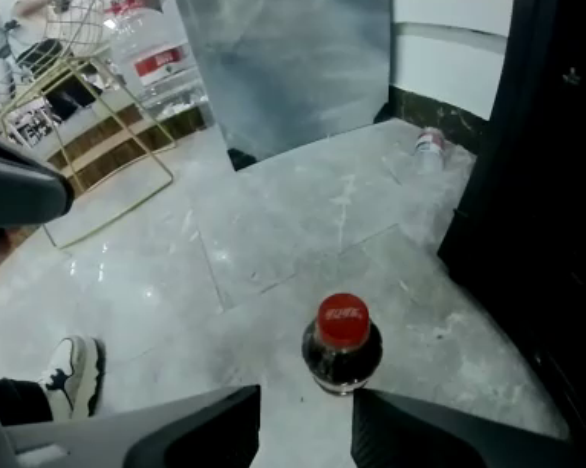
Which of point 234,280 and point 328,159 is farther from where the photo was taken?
point 328,159

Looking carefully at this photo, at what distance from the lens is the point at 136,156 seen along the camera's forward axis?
3.090 ft

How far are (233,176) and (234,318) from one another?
397mm

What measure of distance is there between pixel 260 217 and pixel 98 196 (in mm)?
784

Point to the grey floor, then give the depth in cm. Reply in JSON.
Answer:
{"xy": [279, 230], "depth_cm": 41.7}

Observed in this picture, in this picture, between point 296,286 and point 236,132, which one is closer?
point 296,286

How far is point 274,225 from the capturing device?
1.405 feet

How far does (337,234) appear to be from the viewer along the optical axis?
38.4 cm

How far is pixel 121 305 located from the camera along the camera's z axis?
37.1 centimetres

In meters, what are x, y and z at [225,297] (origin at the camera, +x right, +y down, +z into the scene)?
(-0.103, 0.094, 0.337)

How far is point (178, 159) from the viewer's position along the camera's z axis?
0.784 m

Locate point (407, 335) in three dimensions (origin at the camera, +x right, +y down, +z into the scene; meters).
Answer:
(0.141, 0.121, 0.246)

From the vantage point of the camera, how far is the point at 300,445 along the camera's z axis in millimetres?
182

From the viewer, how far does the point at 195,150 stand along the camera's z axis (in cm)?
80.5

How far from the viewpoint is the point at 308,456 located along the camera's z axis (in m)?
0.173

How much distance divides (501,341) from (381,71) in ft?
2.328

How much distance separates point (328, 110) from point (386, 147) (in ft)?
0.614

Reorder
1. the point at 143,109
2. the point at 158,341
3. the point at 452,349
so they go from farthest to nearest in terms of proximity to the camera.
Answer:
the point at 143,109, the point at 158,341, the point at 452,349
